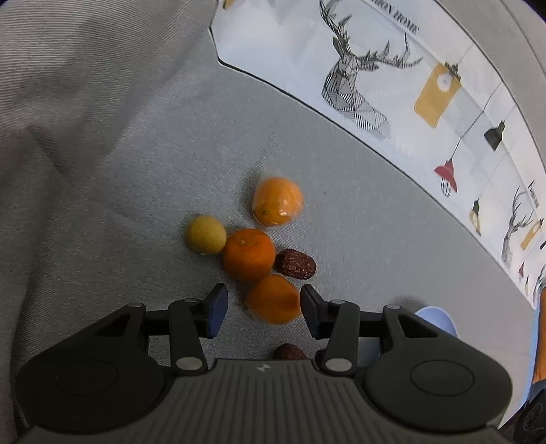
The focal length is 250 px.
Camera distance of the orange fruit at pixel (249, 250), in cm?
16.7
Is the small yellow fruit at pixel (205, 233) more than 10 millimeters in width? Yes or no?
yes
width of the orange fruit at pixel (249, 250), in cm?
3.6
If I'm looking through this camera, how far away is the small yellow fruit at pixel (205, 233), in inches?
6.4
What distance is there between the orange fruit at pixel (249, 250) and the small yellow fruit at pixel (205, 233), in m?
0.031
